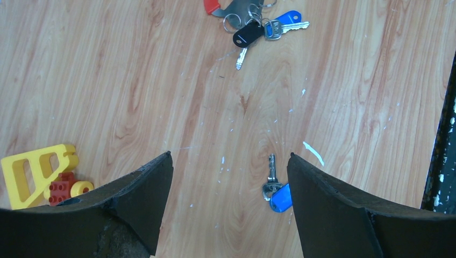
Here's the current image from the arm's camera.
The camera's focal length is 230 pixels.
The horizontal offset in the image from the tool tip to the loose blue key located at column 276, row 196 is 5.1 centimeters to the right.
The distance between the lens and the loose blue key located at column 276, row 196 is 25.9 centimeters.
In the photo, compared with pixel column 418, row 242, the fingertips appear higher.
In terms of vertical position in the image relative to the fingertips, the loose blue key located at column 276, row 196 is further down.
